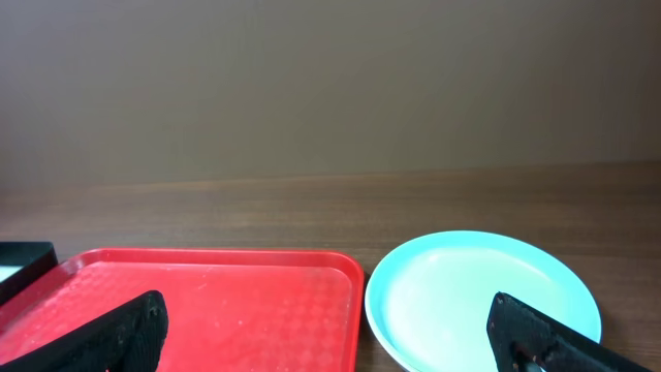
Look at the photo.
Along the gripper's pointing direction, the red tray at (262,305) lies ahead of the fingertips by eight inches.
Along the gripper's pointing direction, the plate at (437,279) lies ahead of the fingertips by eight inches.
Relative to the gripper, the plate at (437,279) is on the right.
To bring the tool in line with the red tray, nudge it left.
